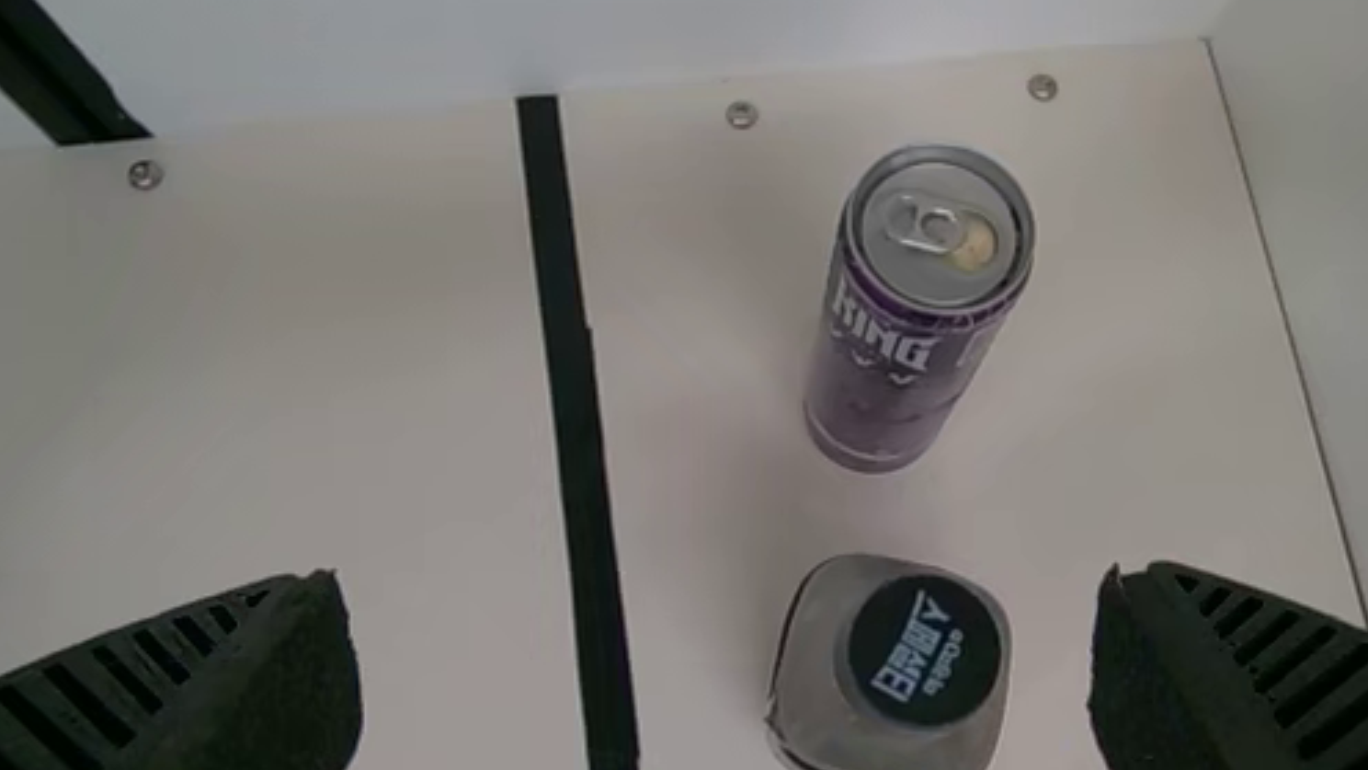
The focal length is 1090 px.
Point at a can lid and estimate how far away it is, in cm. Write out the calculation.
Location: (939, 224)
Edge pixels: (856, 227), (1021, 227)
Apparent span = 1021 − 856 = 165 px
Actual span ≈ 4.7 cm
Depth = focal length × actual span ÷ apparent span = 1090 × 4.7 ÷ 165 = 31.0 cm
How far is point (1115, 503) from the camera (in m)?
0.450
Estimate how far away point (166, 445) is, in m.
0.429
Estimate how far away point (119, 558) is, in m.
0.417
